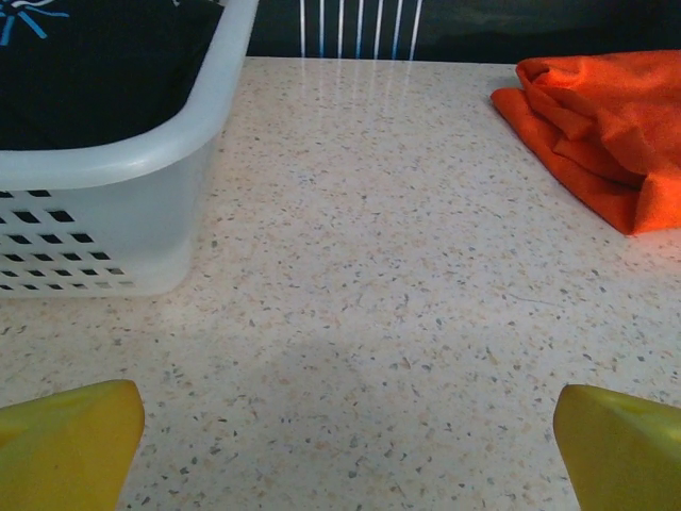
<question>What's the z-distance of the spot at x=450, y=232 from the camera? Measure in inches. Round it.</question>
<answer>About 10 inches</answer>
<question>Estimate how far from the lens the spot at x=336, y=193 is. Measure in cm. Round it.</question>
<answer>About 26 centimeters</answer>
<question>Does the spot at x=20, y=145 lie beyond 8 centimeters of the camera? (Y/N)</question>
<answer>Y</answer>
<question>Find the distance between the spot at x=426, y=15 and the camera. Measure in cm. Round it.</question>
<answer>About 40 centimeters</answer>
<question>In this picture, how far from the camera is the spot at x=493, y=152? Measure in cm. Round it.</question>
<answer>About 30 centimeters</answer>
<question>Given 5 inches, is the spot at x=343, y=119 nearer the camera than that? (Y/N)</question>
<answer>N</answer>
